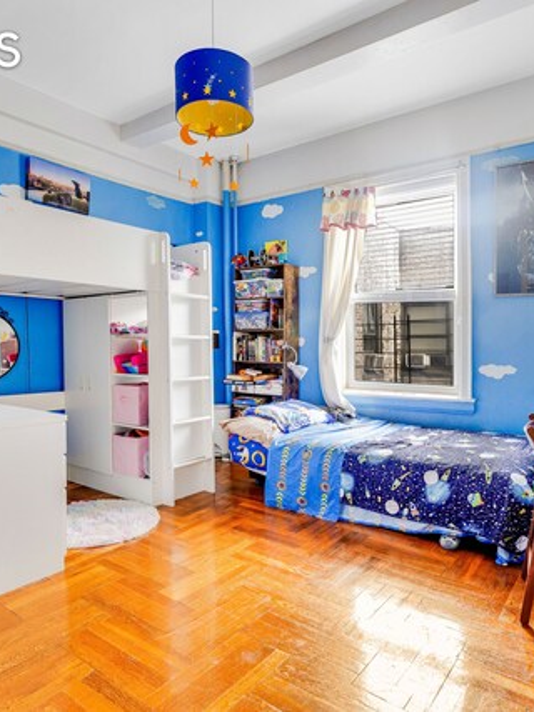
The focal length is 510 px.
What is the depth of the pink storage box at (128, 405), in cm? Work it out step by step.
Endpoints: (131, 383), (131, 426)
Physical size ≈ 31.9 cm
Apparent size = 426 − 383 = 43 px
Depth = focal length × physical size / apparent size = 510 × 31.9 / 43 = 378.3 cm
